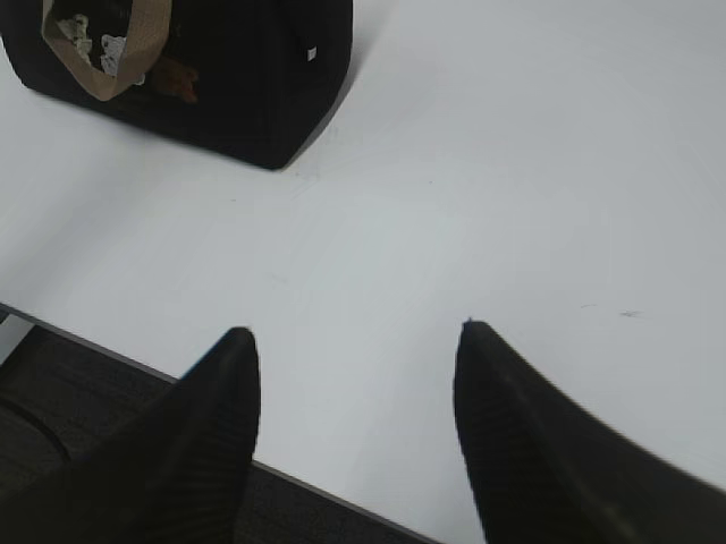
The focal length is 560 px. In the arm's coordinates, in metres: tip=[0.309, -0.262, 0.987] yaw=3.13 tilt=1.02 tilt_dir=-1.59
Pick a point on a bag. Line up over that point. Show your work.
Bag: pixel (235, 78)
Where the gripper would land: (349, 522)
Offset right in the image ≈ -0.079 m
Offset up in the image ≈ 0.269 m
Image right, in the arm's axes = (cos(yaw), sin(yaw)) = (cos(3.13), sin(3.13)) = (-1.000, 0.012)
Image up, in the arm's axes = (-sin(yaw), cos(yaw)) = (-0.012, -1.000)
Move = offset right * image right + offset up * image up = -0.079 * (-1.000, 0.012) + 0.269 * (-0.012, -1.000) = (0.076, -0.270) m
Target = tip + move = (0.309, -0.262) + (0.076, -0.270) = (0.385, -0.532) m
Distance to move = sqrt(0.076^2 + (-0.270)^2) = 0.280 m
Already lined up (within 0.02 m)? 0.280 >= 0.02, so no
